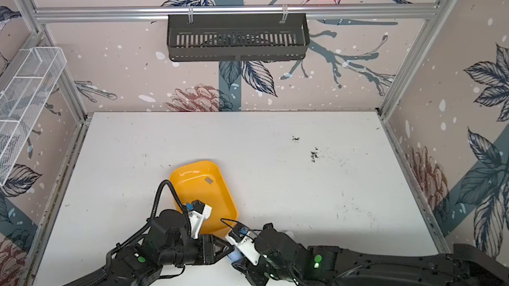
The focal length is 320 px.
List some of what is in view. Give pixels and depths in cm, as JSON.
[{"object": "aluminium top crossbar", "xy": [26, 13], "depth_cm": 92.6}, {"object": "black hanging wire basket", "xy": [236, 37], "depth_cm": 105.8}]
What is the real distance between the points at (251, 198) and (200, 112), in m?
0.431
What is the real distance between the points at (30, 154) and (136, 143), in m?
0.334
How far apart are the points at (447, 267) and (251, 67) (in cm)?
83.5
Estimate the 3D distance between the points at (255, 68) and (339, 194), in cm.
51.6
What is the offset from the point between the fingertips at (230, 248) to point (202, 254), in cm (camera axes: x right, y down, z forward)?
-6.5, -1.5, -8.4
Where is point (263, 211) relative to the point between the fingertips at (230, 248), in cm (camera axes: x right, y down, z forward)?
11.1, -4.8, 18.8
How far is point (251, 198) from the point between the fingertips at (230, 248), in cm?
24.5
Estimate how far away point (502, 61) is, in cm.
72.1
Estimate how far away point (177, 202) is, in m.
0.769
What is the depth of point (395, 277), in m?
0.496
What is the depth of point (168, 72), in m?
1.149
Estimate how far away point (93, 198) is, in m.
1.010
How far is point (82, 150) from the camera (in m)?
1.137
